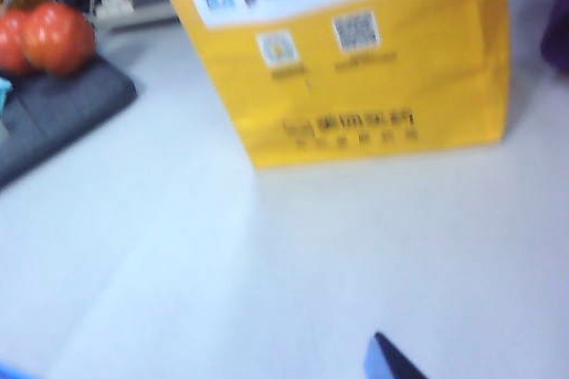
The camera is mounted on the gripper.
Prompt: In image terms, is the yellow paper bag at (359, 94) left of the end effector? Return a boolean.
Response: False

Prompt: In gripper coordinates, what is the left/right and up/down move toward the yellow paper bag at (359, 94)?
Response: Right by 3.2 inches / down by 1.5 inches

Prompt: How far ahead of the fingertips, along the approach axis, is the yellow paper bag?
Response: 7.5 inches

